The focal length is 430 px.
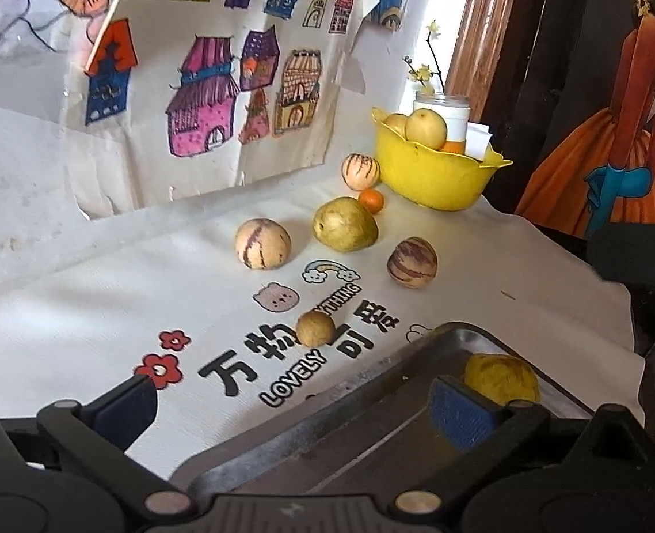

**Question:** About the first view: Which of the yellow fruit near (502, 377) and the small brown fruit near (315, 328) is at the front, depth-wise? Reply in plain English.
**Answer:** The nearer one is the yellow fruit.

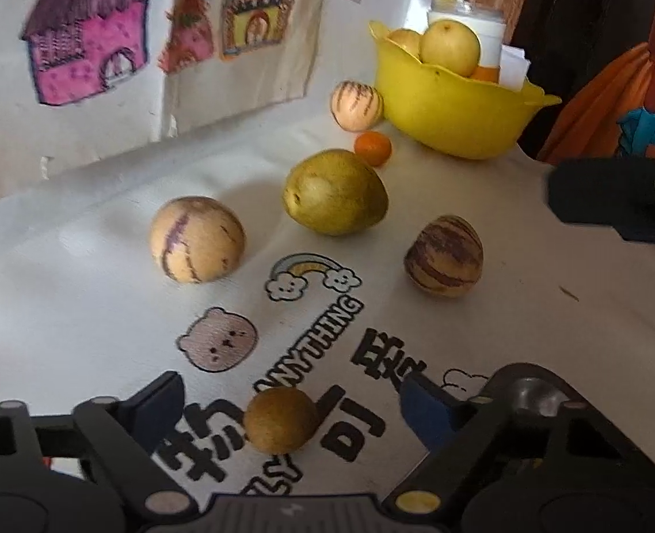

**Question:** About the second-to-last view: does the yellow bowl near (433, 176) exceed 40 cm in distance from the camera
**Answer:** yep

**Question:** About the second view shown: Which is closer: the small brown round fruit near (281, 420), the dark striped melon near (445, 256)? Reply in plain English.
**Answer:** It's the small brown round fruit.

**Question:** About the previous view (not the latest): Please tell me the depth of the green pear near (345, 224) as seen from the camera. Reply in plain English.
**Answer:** Somewhere near 41.3 cm.

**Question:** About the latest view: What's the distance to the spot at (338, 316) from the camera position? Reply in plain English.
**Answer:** The spot at (338, 316) sits about 23.0 cm away.

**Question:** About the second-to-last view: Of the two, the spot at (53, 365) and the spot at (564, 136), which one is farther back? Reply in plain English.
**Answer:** The spot at (564, 136) sits farther back.

